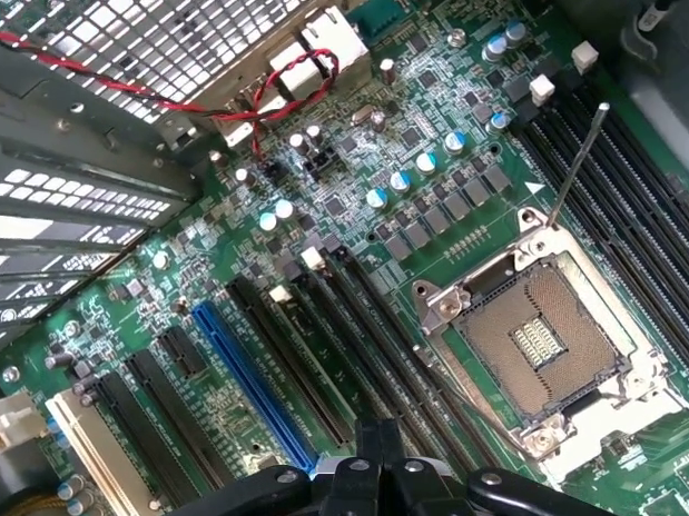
- How much distance lies between the spot at [478, 414] and the spot at [255, 65], point to point? Answer in centimetres. Format: JSON
- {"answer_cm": 17.6}
- Taking depth into account, what's the distance between the spot at [120, 21] and the spot at [255, 311]? Answer in centimetres. Format: JSON
- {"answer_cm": 11.9}
- How distant is the spot at [343, 486] from the spot at [390, 329]? Answer in centimetres. Format: JSON
- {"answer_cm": 11.0}
- Tell me the distance from the camera to the spot at [343, 486]. Answer in centimetres. Format: JSON
- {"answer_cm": 8.8}
- Given the spot at [120, 21] and the spot at [255, 65], return the one farther from the camera. Format: JSON
- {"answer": "spot at [255, 65]"}
